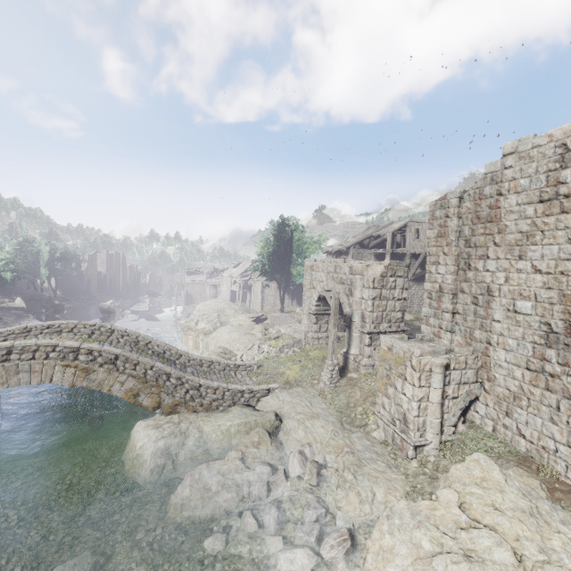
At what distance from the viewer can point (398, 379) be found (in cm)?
1012

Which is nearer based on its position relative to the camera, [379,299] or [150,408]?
[150,408]

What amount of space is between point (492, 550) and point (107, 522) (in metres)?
10.3

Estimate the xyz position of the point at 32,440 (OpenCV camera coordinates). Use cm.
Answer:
(-1141, 698, 1288)

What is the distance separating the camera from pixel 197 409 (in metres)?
13.3

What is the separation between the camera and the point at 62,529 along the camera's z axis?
8625mm

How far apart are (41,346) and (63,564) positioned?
7.06m

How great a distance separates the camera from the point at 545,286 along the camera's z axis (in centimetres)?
826

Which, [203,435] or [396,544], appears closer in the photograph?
[396,544]

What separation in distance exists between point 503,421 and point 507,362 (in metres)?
1.92

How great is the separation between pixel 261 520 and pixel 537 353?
30.9 feet

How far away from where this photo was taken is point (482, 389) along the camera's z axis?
9961 mm

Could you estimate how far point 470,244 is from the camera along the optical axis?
1039cm

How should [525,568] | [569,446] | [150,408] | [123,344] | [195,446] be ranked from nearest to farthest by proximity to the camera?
[525,568] < [569,446] < [195,446] < [150,408] < [123,344]

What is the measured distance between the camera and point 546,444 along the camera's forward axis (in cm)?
810

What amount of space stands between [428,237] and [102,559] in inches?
584

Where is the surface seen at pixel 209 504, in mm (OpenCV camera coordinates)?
(-2382, 6839, 8914)

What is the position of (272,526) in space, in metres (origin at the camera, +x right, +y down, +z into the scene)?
(-0.36, 6.64, 7.86)

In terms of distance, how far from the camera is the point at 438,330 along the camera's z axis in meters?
11.3

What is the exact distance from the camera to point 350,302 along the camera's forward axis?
54.3 ft

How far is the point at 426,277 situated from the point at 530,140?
5388 millimetres

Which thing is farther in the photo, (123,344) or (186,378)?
(123,344)

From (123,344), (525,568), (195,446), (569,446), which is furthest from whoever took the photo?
(123,344)
